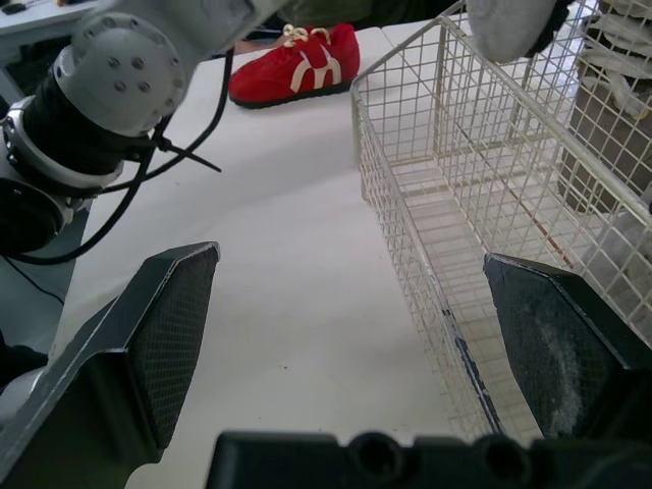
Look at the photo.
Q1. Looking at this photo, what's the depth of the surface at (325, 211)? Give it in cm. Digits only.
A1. 32.8

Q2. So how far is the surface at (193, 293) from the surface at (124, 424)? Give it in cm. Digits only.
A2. 2.7

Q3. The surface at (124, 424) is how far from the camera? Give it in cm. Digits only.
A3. 6.2

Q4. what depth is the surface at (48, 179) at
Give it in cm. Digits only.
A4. 22.0

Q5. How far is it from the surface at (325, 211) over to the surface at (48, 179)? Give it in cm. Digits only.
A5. 18.8

